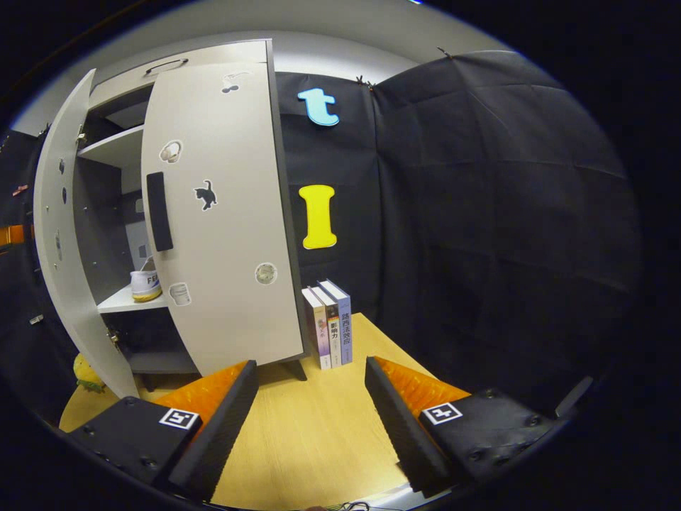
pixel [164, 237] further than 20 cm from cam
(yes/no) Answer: yes
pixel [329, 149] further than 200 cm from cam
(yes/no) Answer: no
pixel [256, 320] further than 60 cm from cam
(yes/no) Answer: no
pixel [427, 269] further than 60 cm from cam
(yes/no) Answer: yes
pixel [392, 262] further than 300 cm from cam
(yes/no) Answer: no
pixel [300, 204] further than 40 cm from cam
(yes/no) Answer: yes
